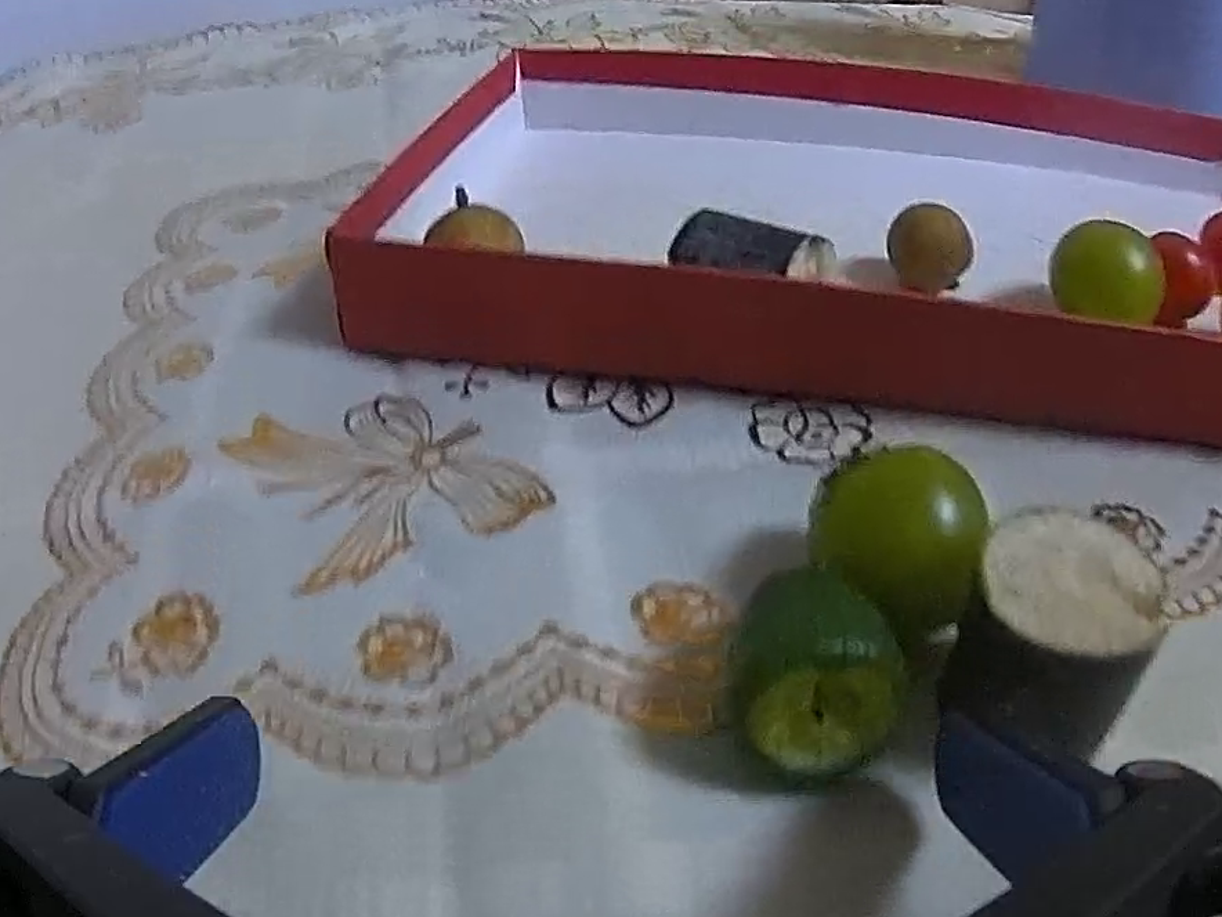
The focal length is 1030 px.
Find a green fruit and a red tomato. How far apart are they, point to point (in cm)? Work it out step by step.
Green fruit: at (816, 665), depth: about 14.8 cm
Red tomato: at (1192, 278), depth: about 26.9 cm
Difference in the image plane: about 16.7 cm
Depth difference = 26.9 - 14.8 = 12.1 cm
Distance = sqrt(difference in the image plane^2 + depth difference^2) = sqrt(16.7^2 + 12.1^2) = 20.6 cm
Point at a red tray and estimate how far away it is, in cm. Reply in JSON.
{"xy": [600, 147], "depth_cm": 38.3}
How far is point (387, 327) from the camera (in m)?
0.26
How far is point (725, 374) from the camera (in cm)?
24.6
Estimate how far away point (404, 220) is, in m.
0.29
